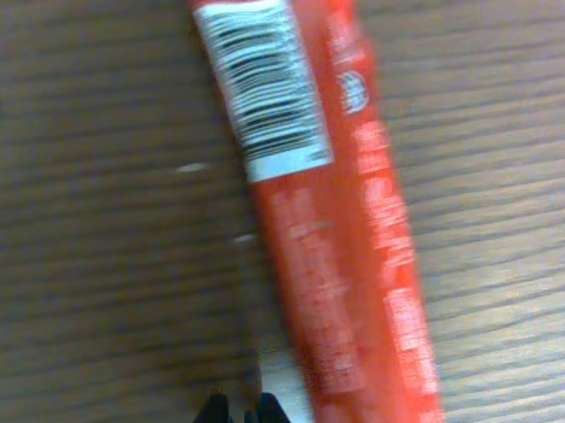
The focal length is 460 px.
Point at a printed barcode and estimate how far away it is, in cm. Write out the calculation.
Location: (250, 30)
Opposite edges: (226, 97), (310, 69)
Apparent span = sqrt((310 - 226)**2 + (97 - 69)**2) = 89 px
True span ~ 1.5 cm
Distance from the camera = focal length * true span / apparent span = 460 * 1.5 / 89 = 7.8 cm
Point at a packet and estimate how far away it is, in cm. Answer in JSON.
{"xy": [287, 47], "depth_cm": 7.7}
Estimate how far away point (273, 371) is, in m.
0.10
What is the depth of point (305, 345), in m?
0.09
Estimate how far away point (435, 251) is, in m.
0.10
